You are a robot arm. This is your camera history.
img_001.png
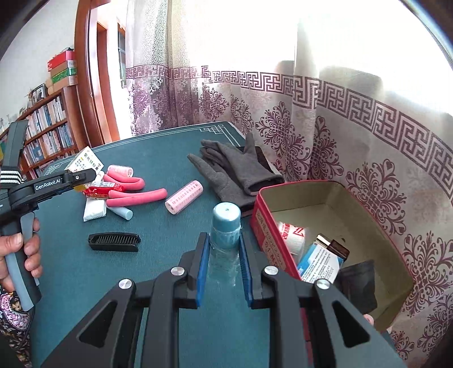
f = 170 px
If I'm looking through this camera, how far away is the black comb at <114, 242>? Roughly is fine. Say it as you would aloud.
Two hundred twenty-six millimetres.

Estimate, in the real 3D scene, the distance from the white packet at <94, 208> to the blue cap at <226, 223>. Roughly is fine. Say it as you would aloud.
Three hundred seven millimetres.

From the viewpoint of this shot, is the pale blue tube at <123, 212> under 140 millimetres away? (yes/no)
No.

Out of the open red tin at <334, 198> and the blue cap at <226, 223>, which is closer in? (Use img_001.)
The blue cap.

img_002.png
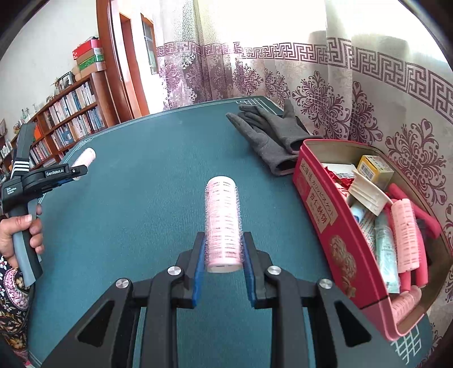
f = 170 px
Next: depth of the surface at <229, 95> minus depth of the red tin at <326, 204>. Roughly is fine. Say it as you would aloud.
Four hundred fifty-three millimetres.

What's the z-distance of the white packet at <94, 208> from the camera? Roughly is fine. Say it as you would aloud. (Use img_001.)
Two hundred seventy-one millimetres.

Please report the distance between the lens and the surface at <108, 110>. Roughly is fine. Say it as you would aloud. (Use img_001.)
One thousand seven hundred thirty-two millimetres.

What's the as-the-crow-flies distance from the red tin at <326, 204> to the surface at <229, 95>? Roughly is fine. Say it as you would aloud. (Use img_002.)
Six hundred four millimetres.

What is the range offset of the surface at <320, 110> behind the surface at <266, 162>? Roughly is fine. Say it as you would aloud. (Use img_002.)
Seventy-nine millimetres.

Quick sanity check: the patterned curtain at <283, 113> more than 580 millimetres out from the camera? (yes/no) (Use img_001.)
No.

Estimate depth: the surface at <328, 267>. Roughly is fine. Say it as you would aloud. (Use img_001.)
One hundred eighty millimetres.

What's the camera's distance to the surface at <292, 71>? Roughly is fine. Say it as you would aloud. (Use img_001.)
Two hundred seventy-eight millimetres.

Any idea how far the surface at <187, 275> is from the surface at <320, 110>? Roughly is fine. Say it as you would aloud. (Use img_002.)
Four hundred thirty millimetres.

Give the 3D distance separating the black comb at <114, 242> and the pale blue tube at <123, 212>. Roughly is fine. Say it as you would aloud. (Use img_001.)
Sixty-three millimetres.

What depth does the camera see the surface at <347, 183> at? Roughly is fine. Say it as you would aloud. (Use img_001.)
Two hundred fifty millimetres.

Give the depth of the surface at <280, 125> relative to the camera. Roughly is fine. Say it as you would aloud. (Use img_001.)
Three hundred ninety-two millimetres.

